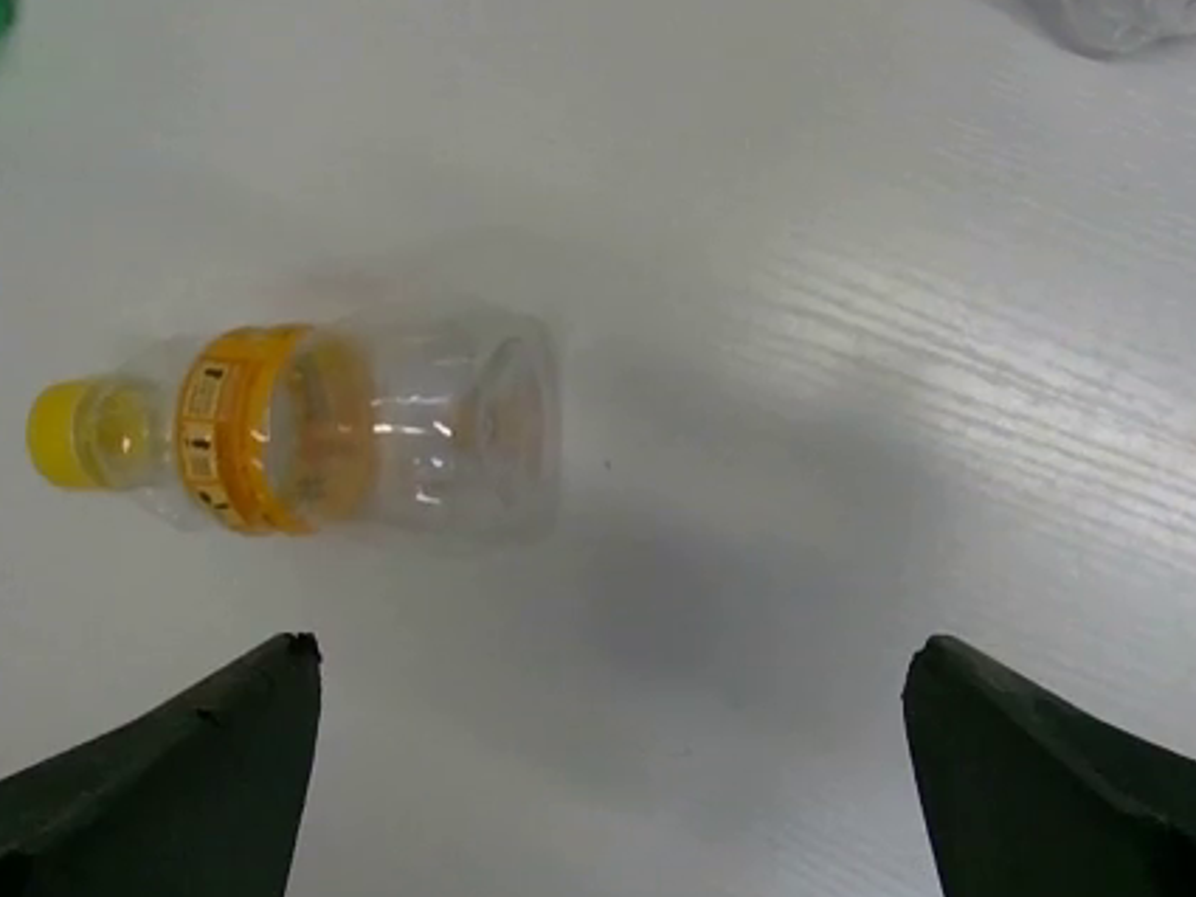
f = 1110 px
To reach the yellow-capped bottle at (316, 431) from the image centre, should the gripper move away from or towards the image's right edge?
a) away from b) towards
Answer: a) away from
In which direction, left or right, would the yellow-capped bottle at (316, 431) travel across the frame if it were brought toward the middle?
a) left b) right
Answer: b) right
